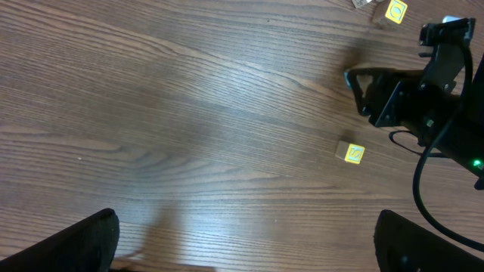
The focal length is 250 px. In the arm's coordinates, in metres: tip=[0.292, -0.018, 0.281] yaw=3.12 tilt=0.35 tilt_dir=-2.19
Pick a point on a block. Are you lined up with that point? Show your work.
Block: at (350, 151)
Going straight down, the gripper lands at: (204, 126)
Error right in the image ~ 0.232 m
Error up in the image ~ -0.040 m
Image right, in the arm's axes = (cos(yaw), sin(yaw)) = (cos(3.12), sin(3.12)) = (-1.000, 0.022)
Image up, in the arm's axes = (-sin(yaw), cos(yaw)) = (-0.022, -1.000)
Move = error right * image right + error up * image up = 0.232 * (-1.000, 0.022) + (-0.040) * (-0.022, -1.000) = (-0.231, 0.045) m
Target = tip + move = (0.292, -0.018) + (-0.231, 0.045) = (0.061, 0.027) m
Distance to move = sqrt((-0.231)**2 + 0.045**2) = 0.235 m
Lined up (within 0.02 m)? 0.235 >= 0.02, so no
